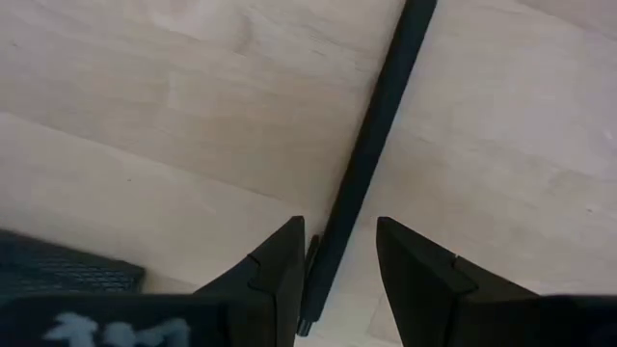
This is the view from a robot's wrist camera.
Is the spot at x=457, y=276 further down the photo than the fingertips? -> yes
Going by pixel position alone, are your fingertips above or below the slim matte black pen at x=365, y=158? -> below
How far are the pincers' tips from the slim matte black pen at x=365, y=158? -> about 2.7 centimeters
